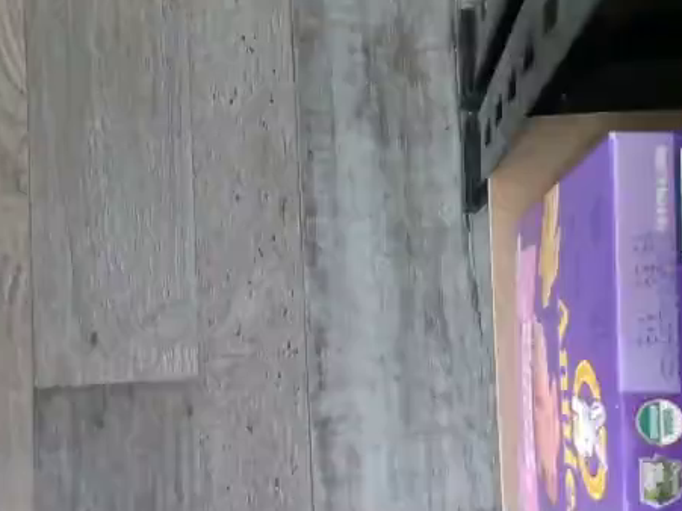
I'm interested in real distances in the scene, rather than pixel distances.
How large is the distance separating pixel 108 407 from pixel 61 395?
25 millimetres

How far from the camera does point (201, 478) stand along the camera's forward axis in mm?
470

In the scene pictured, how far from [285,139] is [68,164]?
116mm

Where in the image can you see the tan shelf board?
(513,191)

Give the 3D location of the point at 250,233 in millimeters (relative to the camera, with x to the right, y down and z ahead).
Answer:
(-48, -12, 481)

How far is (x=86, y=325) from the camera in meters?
0.481

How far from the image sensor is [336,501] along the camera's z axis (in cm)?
46.6

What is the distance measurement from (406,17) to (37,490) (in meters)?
0.314

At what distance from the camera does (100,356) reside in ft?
1.571

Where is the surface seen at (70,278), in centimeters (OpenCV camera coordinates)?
(-14.3, 1.2, 48.4)

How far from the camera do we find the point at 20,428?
47.7 centimetres

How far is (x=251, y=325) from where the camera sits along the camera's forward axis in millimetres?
476

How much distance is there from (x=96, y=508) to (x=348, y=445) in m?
0.134

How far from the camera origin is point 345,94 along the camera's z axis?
0.487m

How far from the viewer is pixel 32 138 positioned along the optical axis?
492 mm
